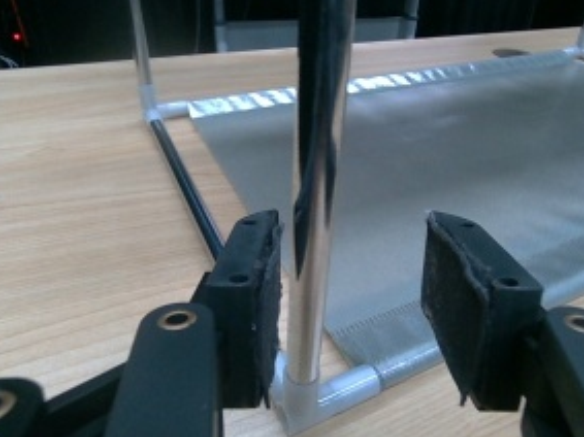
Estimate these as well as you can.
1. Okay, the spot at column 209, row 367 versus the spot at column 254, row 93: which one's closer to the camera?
The closer one is the spot at column 209, row 367.
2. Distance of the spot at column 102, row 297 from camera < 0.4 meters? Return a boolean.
true
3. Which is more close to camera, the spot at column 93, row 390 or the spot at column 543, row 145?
The nearer one is the spot at column 93, row 390.
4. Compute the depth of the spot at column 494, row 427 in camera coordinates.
That's 0.149 meters.
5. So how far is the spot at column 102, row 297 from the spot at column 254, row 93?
I get 0.240 meters.
